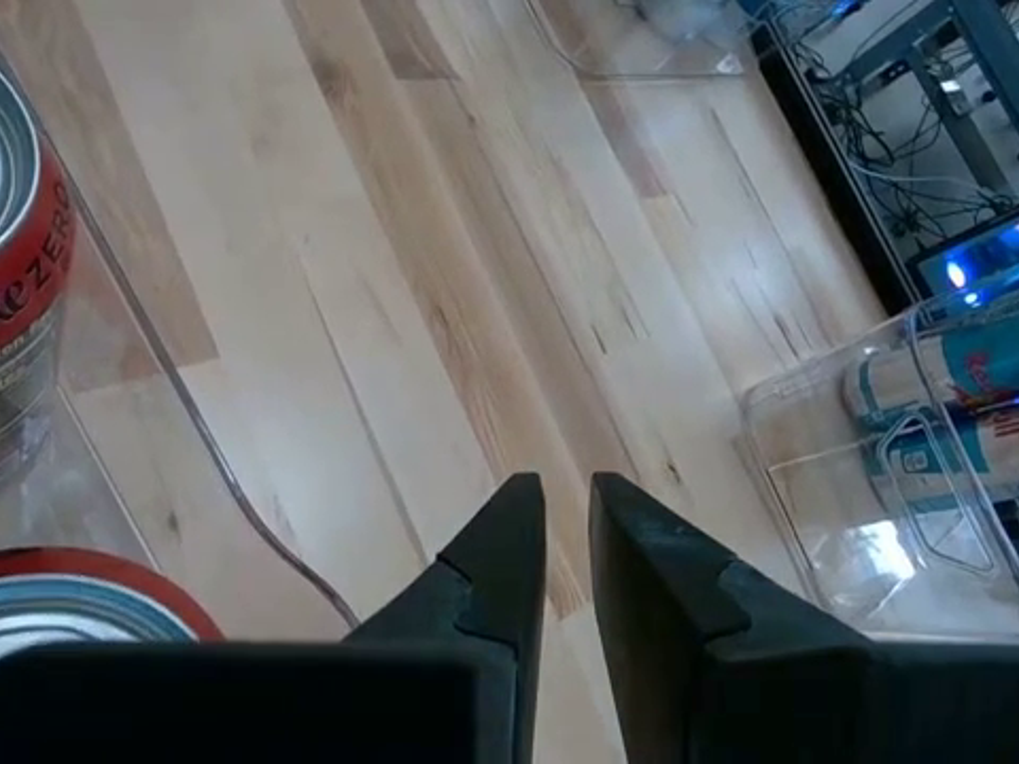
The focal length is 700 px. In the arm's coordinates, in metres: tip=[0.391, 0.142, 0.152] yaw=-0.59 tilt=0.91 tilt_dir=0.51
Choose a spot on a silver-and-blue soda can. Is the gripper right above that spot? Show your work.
Silver-and-blue soda can: at (986, 363)
Where the gripper would land: (293, 601)
Error right in the picture ≈ 0.350 m
Error up in the picture ≈ 0.142 m
Picture right, in the arm's axes = (cos(yaw), sin(yaw)) = (cos(-0.59), sin(-0.59)) = (0.831, -0.556)
Picture up, in the arm's axes = (-sin(yaw), cos(yaw)) = (0.556, 0.831)
Move = error right * picture right + error up * picture up = 0.350 * (0.831, -0.556) + 0.142 * (0.556, 0.831) = (0.370, -0.077) m
New position = tip + move = (0.391, 0.142) + (0.370, -0.077) = (0.761, 0.065) m
Distance to move = sqrt(0.370^2 + (-0.077)^2) = 0.378 m
Lined up (within 0.02 m)? 0.378 >= 0.02, so no
